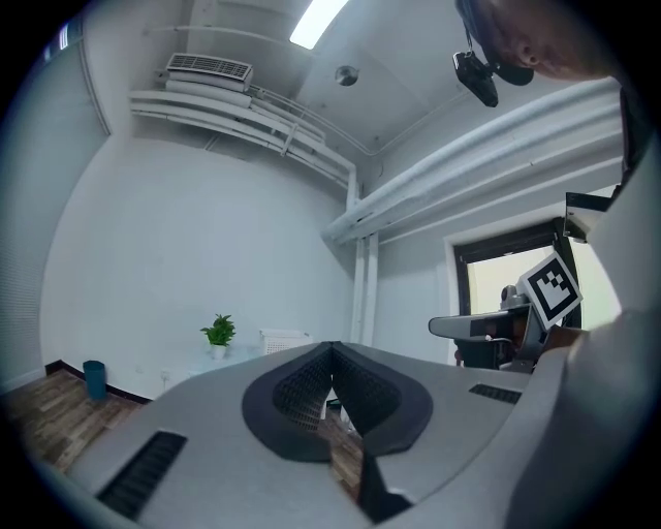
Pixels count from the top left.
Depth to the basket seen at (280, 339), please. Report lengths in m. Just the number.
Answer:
0.91
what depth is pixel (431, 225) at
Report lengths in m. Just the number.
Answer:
1.22
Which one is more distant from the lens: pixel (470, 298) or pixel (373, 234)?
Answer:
pixel (373, 234)
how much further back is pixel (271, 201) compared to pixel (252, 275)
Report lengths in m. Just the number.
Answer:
0.23
